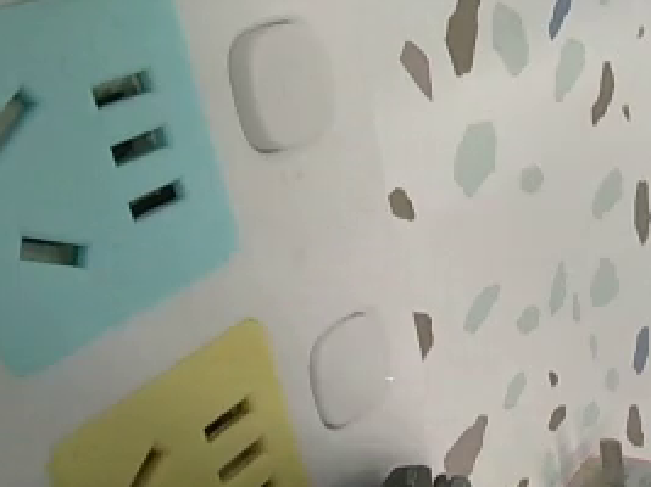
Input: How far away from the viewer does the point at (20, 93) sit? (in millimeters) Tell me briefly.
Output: The camera sees the point at (20, 93) at a depth of 98 millimeters.
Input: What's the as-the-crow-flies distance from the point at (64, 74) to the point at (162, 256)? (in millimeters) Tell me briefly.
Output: distance from the point at (64, 74) to the point at (162, 256) is roughly 22 millimeters
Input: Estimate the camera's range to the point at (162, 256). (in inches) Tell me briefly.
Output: The point at (162, 256) lies at roughly 4.4 inches from the camera.
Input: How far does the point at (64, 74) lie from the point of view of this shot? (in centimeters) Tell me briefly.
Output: The depth of the point at (64, 74) is 10.1 centimeters.
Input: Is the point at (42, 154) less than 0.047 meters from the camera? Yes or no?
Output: no
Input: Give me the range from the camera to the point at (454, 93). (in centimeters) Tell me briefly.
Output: The point at (454, 93) lies at roughly 21.0 centimeters from the camera.
